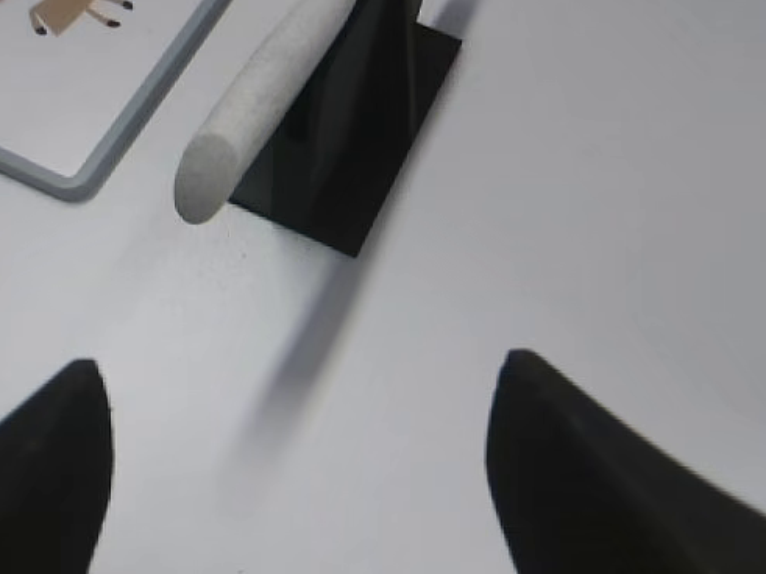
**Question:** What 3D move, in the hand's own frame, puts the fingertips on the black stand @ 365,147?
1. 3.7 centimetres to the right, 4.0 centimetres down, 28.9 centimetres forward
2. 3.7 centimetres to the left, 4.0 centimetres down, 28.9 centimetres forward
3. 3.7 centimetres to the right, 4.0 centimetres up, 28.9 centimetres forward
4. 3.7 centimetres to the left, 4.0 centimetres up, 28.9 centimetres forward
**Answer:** 1.

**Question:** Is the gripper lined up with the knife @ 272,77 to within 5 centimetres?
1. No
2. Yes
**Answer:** 2.

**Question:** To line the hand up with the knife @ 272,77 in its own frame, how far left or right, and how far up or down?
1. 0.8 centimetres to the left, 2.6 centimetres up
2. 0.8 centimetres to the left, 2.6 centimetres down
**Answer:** 1.

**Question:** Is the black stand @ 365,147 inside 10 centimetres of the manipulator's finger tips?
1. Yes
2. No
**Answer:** 2.

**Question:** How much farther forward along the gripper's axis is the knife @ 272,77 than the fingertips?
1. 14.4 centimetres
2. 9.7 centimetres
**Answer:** 1.

